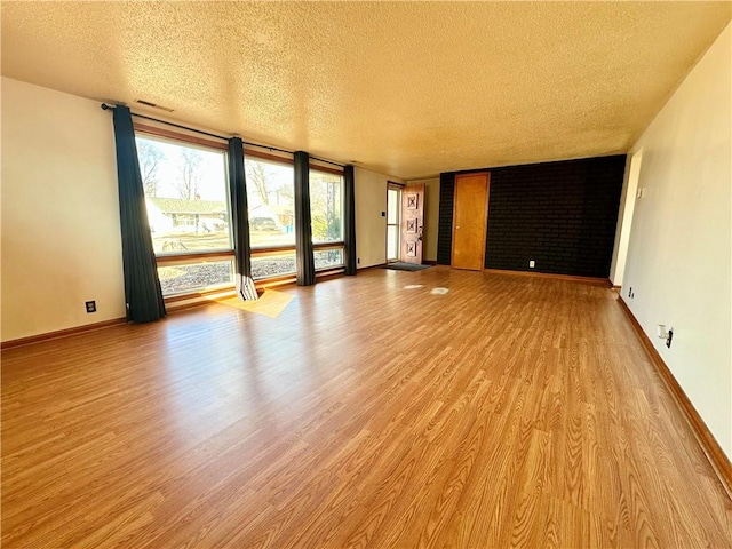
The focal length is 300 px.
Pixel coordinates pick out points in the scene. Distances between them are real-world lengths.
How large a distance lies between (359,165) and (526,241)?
3996 millimetres

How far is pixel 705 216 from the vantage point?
6.19ft

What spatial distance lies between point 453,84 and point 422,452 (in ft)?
9.33

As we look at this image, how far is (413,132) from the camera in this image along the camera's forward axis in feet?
13.1

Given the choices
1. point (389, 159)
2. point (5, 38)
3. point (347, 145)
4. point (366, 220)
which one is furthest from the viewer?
point (366, 220)

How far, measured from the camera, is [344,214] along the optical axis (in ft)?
20.9

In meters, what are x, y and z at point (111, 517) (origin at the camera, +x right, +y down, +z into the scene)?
(-1.00, 0.96, 1.18)

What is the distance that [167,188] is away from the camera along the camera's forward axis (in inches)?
151

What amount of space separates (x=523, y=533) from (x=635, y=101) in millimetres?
3935

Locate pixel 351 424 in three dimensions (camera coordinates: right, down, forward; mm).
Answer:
(-82, 860, 1713)

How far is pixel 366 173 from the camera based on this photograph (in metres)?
7.05

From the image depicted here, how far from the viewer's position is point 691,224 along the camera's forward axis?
208 cm

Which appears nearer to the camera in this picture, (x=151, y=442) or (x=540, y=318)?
(x=151, y=442)

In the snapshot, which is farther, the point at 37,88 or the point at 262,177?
the point at 262,177

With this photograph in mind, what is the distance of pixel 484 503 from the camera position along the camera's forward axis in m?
1.23

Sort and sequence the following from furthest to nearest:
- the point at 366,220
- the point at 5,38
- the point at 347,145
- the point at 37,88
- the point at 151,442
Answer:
the point at 366,220, the point at 347,145, the point at 37,88, the point at 5,38, the point at 151,442

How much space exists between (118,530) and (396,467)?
1114 millimetres

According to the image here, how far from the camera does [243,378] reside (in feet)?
7.35

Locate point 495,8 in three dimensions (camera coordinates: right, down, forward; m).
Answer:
(0.75, -1.53, 1.72)

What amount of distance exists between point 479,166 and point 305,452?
21.9 feet

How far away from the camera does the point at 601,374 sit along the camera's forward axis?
2.27 meters

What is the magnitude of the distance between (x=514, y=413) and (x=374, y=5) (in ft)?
8.29

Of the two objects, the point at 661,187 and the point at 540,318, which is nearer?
the point at 661,187
